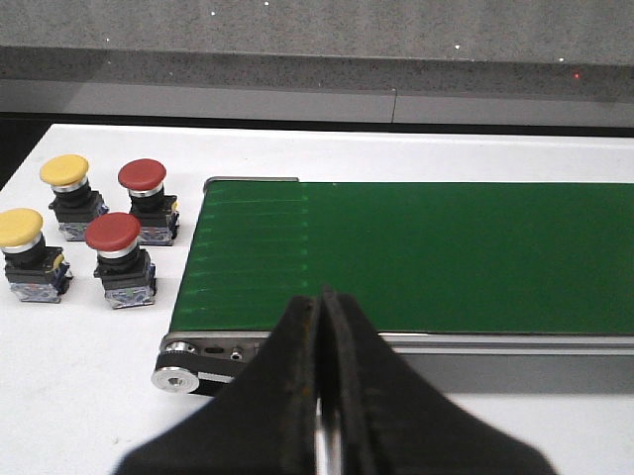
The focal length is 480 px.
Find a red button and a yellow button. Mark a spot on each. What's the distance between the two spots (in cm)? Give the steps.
Red button: pixel (142, 175), depth ≈ 40.1 cm
Yellow button: pixel (62, 170), depth ≈ 40.3 cm
Difference in the image plane ≈ 6.5 cm
Depth difference = 40.3 - 40.1 = 0.2 cm
Straight-line distance = sqrt(difference in the image plane^2 + depth difference^2) = sqrt(6.5^2 + 0.2^2) = 6.5 cm
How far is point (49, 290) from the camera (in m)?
0.383
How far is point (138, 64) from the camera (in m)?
0.543
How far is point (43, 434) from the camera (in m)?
0.317
